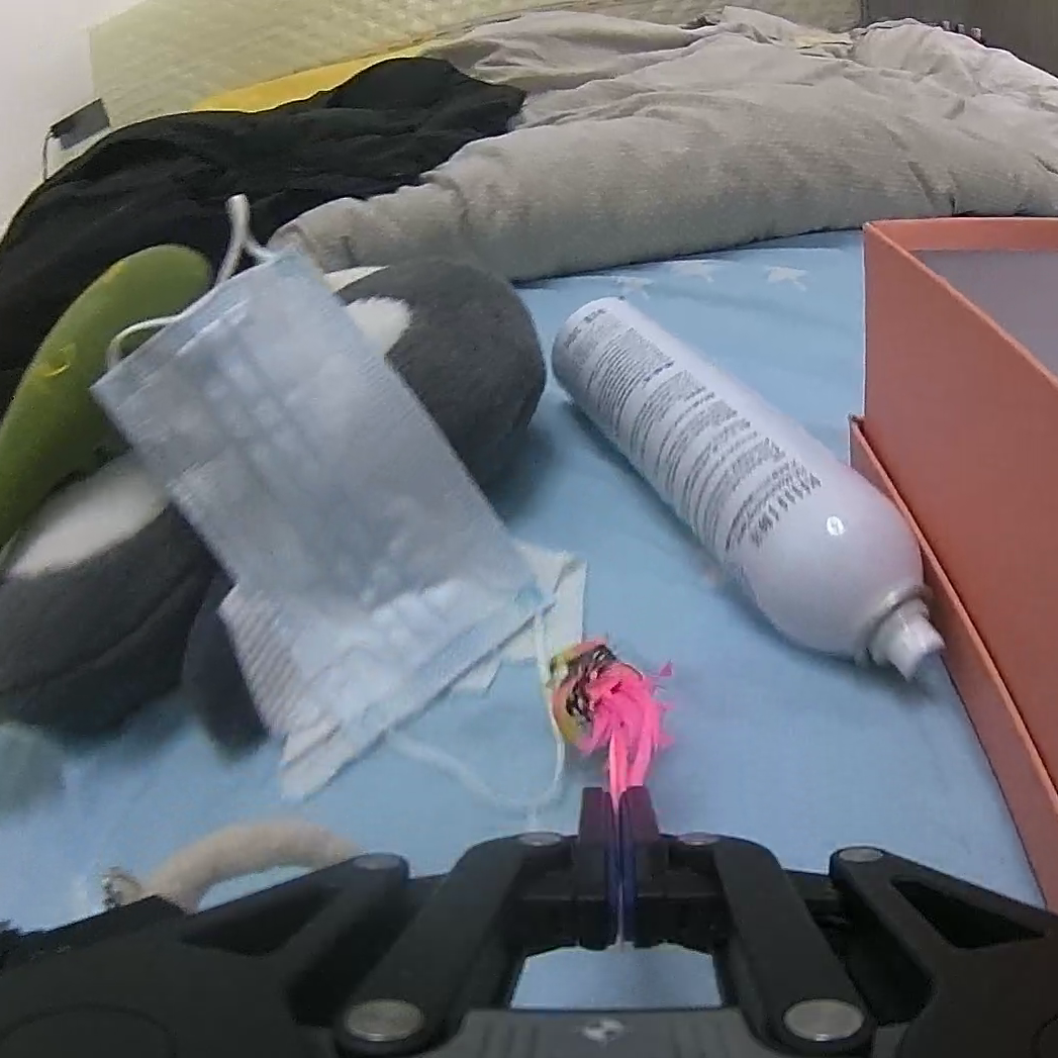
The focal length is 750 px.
Q1. need distance the white spray can near (x=827, y=558) to the grey quilt near (x=653, y=143)
A) 0.137 m B) 0.227 m C) 0.083 m D) 0.374 m
A1. D)

Q2. would the white spray can be more than 0.08 m across
A) No B) Yes
A2. A)

